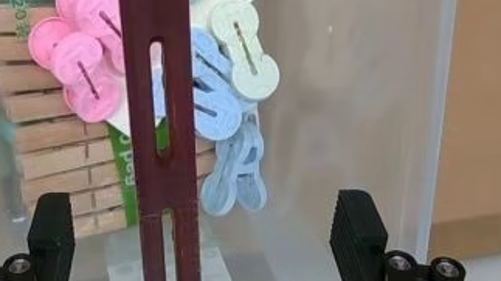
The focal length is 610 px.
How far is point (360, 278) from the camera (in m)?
0.158
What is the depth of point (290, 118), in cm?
36.9
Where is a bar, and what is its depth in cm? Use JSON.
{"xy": [152, 10], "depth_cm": 16.0}
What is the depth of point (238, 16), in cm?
31.1
